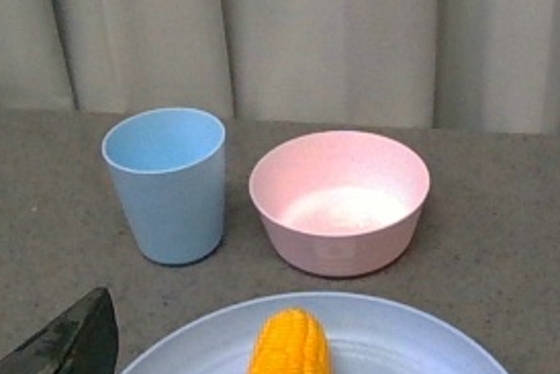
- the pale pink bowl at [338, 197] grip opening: 11.1 cm
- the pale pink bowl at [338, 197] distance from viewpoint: 58.8 cm
